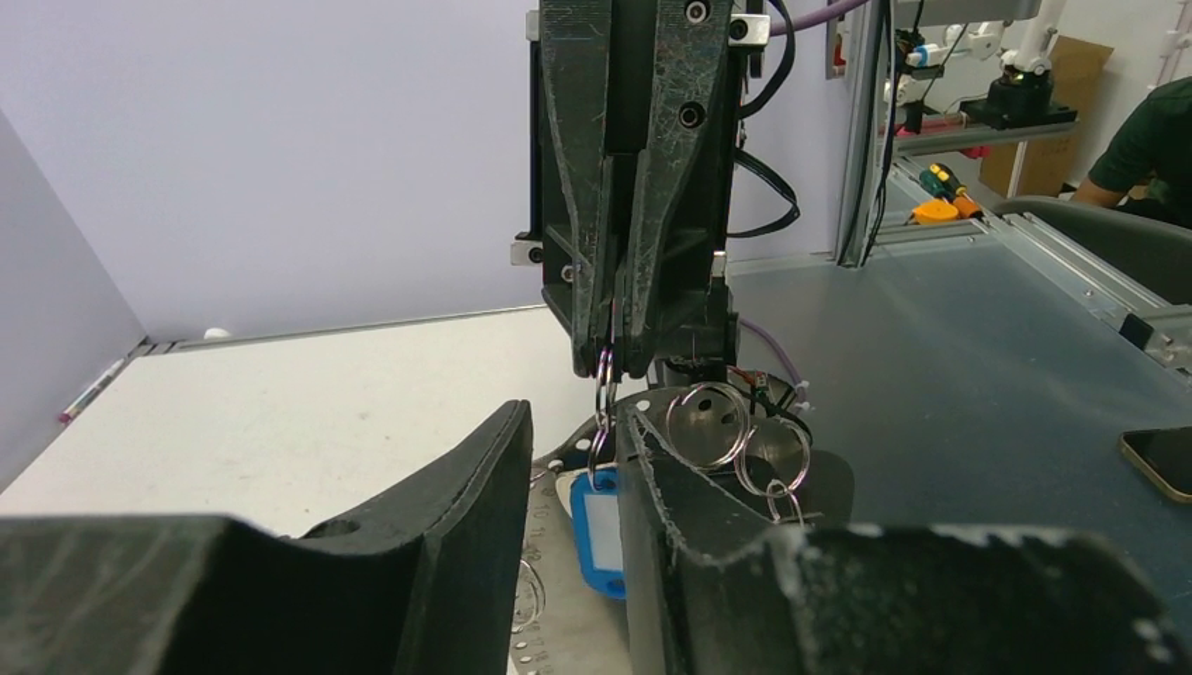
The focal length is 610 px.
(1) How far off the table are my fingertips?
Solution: The tool tip's height over the table is 32.8 cm.
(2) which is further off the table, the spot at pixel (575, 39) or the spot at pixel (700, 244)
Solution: Of the spot at pixel (575, 39) and the spot at pixel (700, 244), the spot at pixel (575, 39) is higher.
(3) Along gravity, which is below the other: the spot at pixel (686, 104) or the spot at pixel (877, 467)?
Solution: Of the spot at pixel (686, 104) and the spot at pixel (877, 467), the spot at pixel (877, 467) is lower.
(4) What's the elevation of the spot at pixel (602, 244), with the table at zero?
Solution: Measured up from the table, the spot at pixel (602, 244) is at 35.5 cm.
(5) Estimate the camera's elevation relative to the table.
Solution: The lens's height over the table is 42.6 cm.
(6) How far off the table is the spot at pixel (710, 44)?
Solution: Measured up from the table, the spot at pixel (710, 44) is at 39.2 cm.
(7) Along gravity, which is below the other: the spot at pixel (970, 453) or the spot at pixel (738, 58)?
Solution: The one that's lower is the spot at pixel (970, 453).
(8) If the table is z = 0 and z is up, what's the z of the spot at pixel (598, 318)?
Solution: Relative to the table, the height of the spot at pixel (598, 318) is 34.4 cm.
